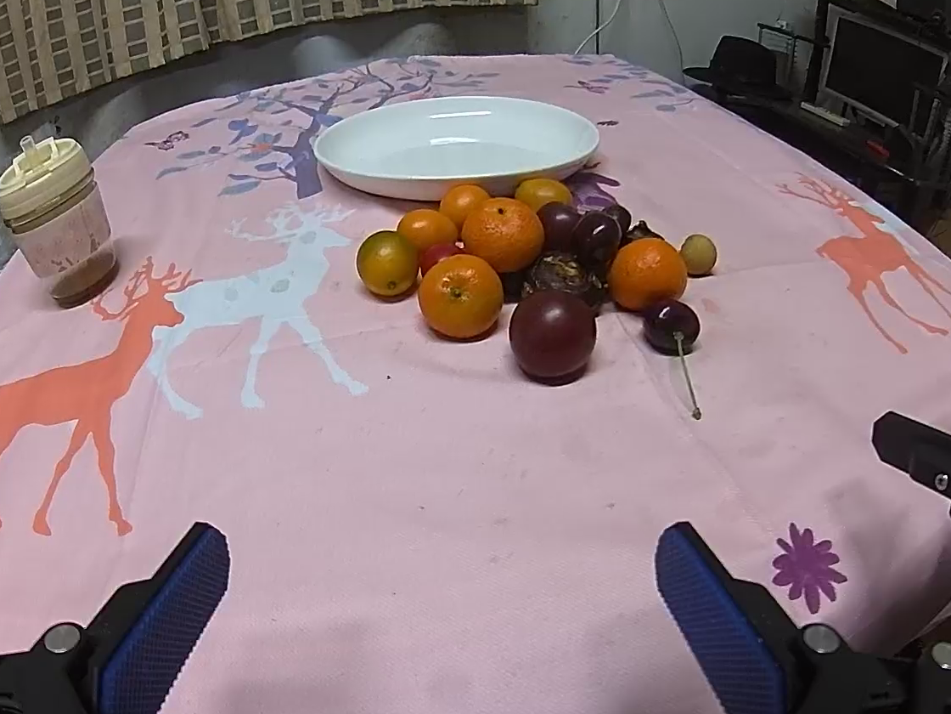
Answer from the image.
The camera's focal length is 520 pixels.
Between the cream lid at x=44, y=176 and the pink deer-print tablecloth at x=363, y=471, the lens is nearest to the pink deer-print tablecloth.
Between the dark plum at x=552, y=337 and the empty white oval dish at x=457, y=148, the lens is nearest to the dark plum.
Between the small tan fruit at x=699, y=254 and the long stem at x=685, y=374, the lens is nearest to the long stem.
